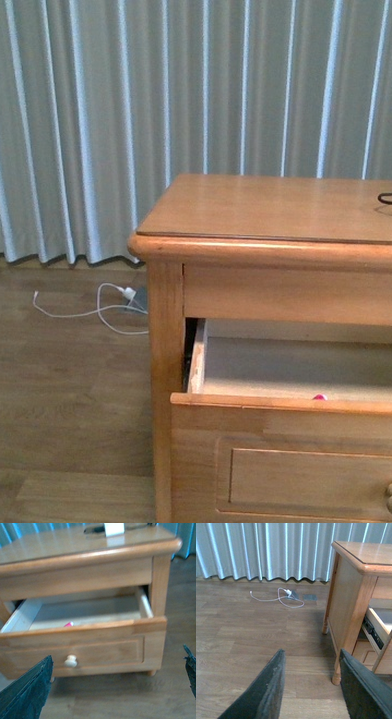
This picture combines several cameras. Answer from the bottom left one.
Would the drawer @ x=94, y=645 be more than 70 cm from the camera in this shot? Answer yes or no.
no
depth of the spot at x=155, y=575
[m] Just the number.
0.354
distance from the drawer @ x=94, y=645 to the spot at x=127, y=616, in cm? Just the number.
19.1
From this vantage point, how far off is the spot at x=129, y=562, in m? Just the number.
0.338
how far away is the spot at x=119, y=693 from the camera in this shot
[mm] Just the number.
593
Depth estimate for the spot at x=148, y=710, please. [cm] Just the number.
53.4
